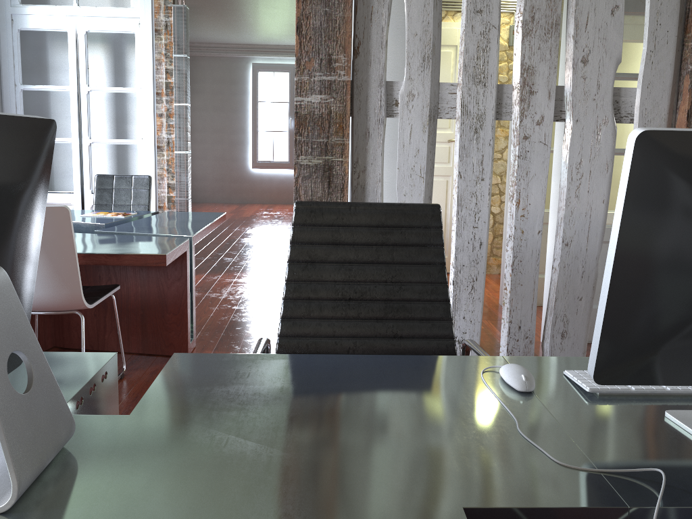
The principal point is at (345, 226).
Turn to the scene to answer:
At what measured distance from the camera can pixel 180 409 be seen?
101 centimetres

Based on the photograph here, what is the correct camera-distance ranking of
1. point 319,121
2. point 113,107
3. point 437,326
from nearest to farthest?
1. point 437,326
2. point 319,121
3. point 113,107

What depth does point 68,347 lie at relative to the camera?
339 centimetres

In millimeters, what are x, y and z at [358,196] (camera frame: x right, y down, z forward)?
(42, -100, 2003)

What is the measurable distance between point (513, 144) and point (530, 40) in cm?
34

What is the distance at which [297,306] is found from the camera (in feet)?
5.39

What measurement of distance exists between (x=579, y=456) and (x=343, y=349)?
818 mm

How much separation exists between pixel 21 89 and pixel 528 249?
4.60 meters

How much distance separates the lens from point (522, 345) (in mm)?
2096

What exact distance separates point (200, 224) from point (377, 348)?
242 centimetres

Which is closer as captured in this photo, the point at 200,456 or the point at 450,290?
the point at 200,456

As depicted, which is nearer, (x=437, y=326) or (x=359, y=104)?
(x=437, y=326)

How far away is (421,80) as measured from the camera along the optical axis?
6.43ft

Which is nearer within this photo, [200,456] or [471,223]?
[200,456]

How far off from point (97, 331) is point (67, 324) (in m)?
0.18

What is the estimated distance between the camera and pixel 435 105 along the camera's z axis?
199 centimetres

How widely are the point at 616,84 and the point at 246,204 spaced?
7.19 metres

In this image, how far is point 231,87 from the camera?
11418 millimetres

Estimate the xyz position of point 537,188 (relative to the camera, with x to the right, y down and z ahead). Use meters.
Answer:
(0.65, -0.13, 2.02)

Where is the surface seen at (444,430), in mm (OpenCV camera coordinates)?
(157, 328, 957)

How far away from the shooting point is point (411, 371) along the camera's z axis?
47.6 inches

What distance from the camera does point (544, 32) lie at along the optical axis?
195cm

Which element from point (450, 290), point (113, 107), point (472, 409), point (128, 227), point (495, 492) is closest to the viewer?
point (495, 492)
